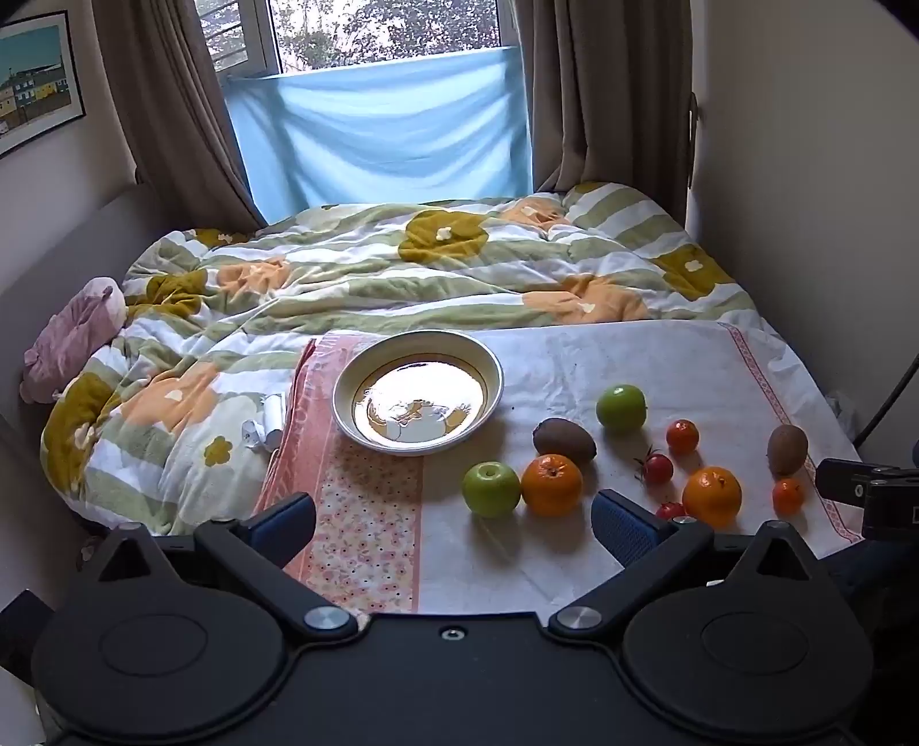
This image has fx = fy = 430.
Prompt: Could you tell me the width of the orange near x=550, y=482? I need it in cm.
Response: 5.6 cm

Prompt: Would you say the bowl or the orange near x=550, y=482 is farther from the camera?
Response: The bowl

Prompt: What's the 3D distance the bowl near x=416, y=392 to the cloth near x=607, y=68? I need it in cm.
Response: 127.8 cm

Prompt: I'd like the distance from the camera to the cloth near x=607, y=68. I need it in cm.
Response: 100.2 cm

